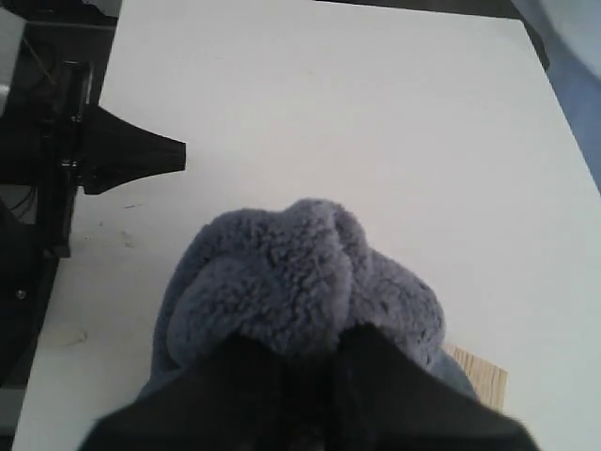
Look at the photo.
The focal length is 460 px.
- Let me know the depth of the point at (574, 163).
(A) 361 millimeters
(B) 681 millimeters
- B
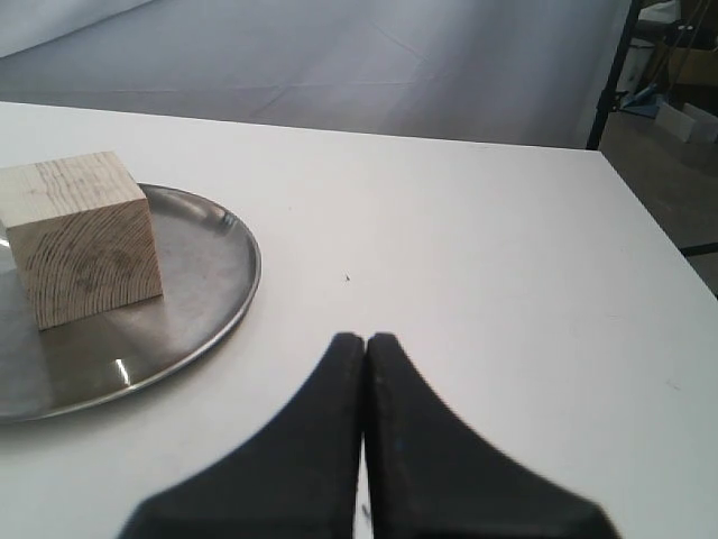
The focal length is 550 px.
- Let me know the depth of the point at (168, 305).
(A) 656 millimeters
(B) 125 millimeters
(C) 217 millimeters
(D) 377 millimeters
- D
